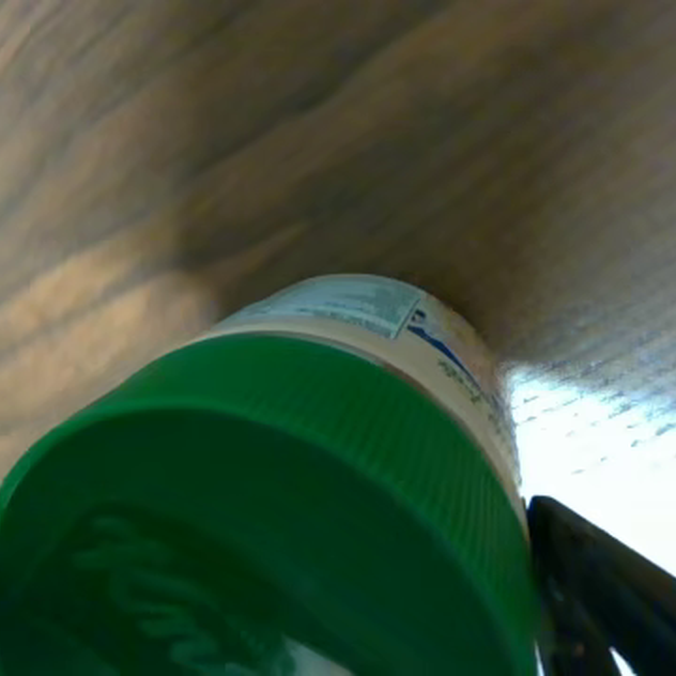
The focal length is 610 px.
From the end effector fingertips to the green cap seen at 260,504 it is 4 cm.
